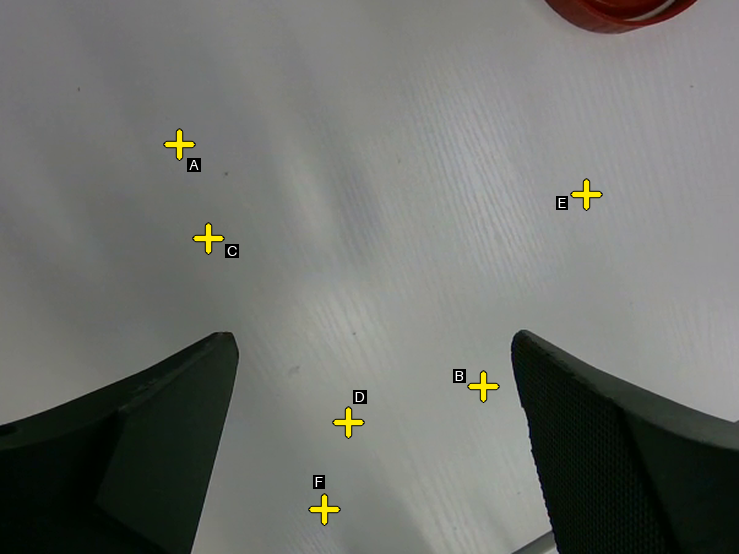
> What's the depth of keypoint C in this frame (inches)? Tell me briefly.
Keypoint C is at a depth of 9.1 in.
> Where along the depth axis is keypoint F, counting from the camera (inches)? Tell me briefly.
Measured from the camera, keypoint F is 10.9 in away.
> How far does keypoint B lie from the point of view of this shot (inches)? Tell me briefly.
Keypoint B sits 11.2 in from the camera.
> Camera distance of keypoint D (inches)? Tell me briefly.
Keypoint D lies at roughly 10.6 in from the camera.
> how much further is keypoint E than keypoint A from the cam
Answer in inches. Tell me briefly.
Depth-wise, keypoint E exceeds keypoint A by 2.1 in.
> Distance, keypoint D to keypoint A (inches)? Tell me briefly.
Straight-line distance, keypoint D to keypoint A: 6.7 in.
